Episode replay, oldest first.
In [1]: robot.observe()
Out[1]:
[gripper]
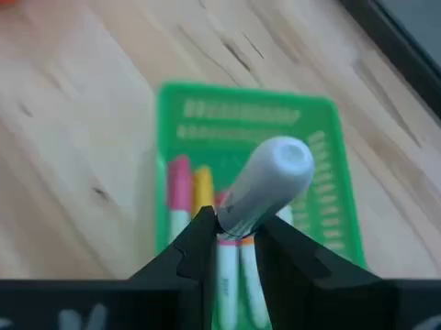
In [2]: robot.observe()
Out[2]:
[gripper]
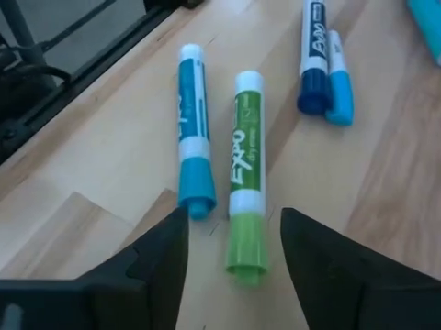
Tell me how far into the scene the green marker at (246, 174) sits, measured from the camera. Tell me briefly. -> The green marker at (246, 174) sits about 5.5 inches away.
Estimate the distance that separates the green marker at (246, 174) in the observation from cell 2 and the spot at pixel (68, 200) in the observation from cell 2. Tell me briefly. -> Around 3.7 inches, point to point.
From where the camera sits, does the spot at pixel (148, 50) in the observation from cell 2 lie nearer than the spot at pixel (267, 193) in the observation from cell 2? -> No.
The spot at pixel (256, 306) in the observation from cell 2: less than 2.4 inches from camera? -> No.
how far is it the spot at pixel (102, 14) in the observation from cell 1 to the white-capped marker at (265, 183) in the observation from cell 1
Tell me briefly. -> I'd say 9.0 inches.
